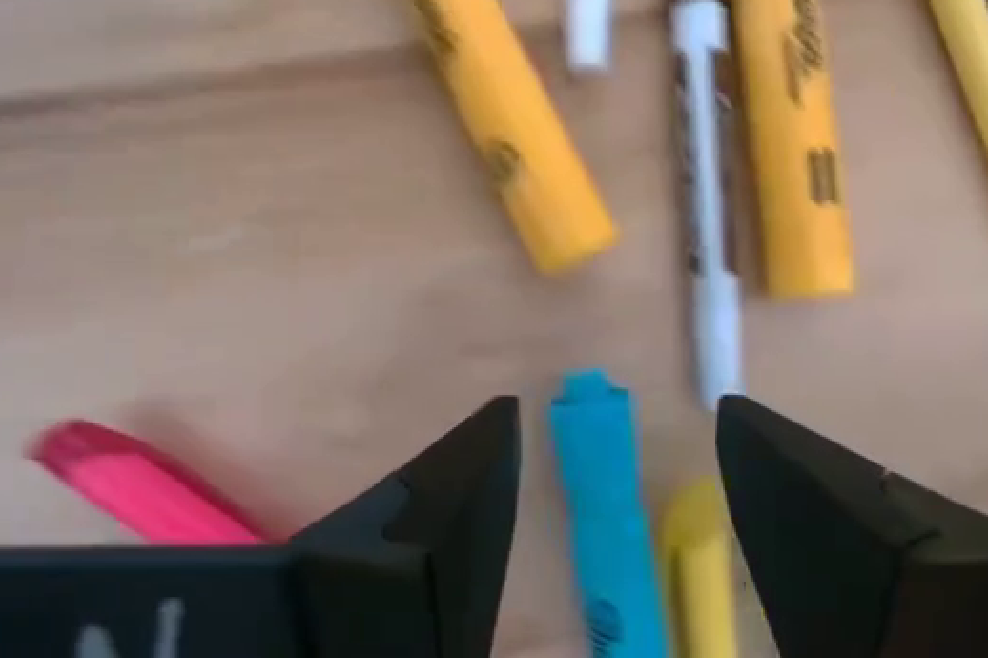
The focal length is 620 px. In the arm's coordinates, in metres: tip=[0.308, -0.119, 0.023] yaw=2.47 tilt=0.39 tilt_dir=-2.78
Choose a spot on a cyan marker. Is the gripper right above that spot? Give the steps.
Cyan marker: at (597, 496)
Going straight down, the gripper lands at: (598, 410)
Offset right in the picture ≈ -0.001 m
Offset up in the picture ≈ -0.018 m
Picture right, in the arm's axes = (cos(yaw), sin(yaw)) = (cos(2.47), sin(2.47)) = (-0.783, 0.622)
Picture up, in the arm's axes = (-sin(yaw), cos(yaw)) = (-0.622, -0.783)
Move = offset right × picture right + offset up × picture up = -0.001 × (-0.783, 0.622) + (-0.018) × (-0.622, -0.783) = (0.012, 0.013) m
Goal = tip + move = (0.308, -0.119) + (0.012, 0.013) = (0.320, -0.106) m
Distance to move = √(0.012² + 0.013²) = 0.018 m
Lined up (within 0.02 m)? 0.018 < 0.02, so yes
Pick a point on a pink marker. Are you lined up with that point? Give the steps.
Pink marker: at (134, 481)
Going straight down, the gripper lands at: (598, 410)
Offset right in the picture ≈ -0.092 m
Offset up in the picture ≈ -0.013 m
Picture right, in the arm's axes = (cos(yaw), sin(yaw)) = (cos(2.47), sin(2.47)) = (-0.783, 0.622)
Picture up, in the arm's axes = (-sin(yaw), cos(yaw)) = (-0.622, -0.783)
Move = offset right × picture right + offset up × picture up = -0.092 × (-0.783, 0.622) + (-0.013) × (-0.622, -0.783) = (0.080, -0.047) m
Goal = tip + move = (0.308, -0.119) + (0.080, -0.047) = (0.388, -0.166) m
Distance to move = √(0.080² + (-0.047)²) = 0.093 m
Lined up (within 0.02 m)? 0.093 ≥ 0.02, so no
